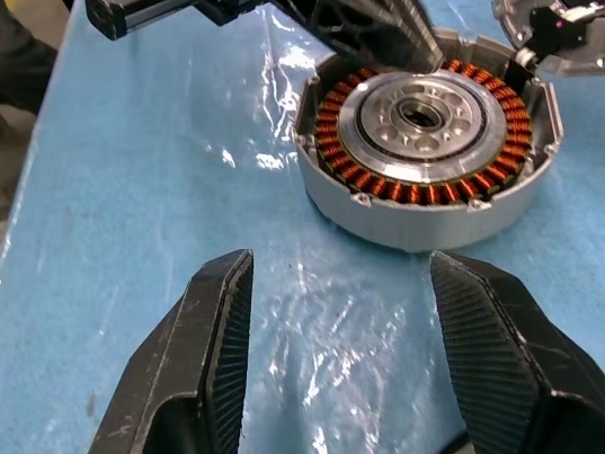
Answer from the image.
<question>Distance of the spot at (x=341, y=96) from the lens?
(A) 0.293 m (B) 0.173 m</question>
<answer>(B) 0.173 m</answer>
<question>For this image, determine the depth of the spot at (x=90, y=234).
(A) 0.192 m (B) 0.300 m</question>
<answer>(A) 0.192 m</answer>
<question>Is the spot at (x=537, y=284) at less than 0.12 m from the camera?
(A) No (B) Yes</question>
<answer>(A) No</answer>
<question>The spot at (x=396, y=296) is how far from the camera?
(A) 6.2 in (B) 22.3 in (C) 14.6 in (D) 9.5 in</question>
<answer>(A) 6.2 in</answer>
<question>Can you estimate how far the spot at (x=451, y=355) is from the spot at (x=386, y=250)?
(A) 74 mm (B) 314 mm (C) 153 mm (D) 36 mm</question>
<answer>(A) 74 mm</answer>
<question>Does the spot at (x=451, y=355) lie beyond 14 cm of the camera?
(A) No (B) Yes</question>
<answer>(A) No</answer>
